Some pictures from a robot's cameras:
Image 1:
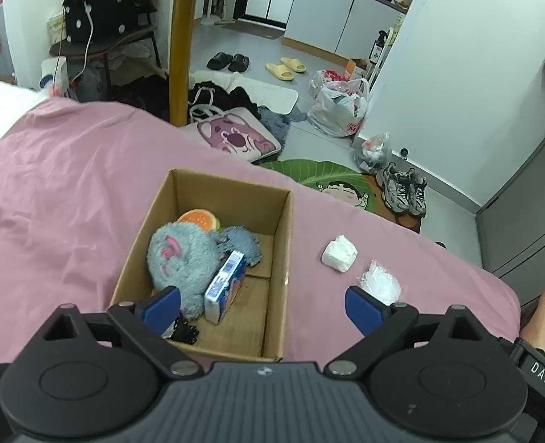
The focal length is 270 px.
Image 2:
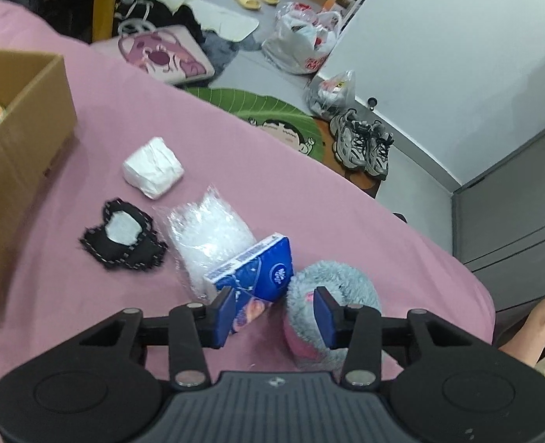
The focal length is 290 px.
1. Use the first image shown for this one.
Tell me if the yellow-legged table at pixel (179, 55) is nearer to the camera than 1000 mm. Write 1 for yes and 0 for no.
1
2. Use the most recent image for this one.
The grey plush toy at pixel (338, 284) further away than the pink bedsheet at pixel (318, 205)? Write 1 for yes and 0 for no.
0
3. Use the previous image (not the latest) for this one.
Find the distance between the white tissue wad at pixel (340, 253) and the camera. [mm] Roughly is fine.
Depth: 369 mm.
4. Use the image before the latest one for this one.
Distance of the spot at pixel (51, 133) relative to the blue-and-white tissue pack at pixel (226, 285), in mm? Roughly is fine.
Looks like 502 mm.
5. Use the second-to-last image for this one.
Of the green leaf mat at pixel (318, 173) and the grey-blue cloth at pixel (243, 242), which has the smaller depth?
The grey-blue cloth, I think.
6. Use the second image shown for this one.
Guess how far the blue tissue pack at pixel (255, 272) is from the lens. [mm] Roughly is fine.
Somewhere near 202 mm.
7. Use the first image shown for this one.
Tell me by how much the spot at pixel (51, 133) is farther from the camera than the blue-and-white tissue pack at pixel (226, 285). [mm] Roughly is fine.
by 128 mm
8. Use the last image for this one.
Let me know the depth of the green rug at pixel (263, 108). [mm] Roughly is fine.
Maybe 997 mm.
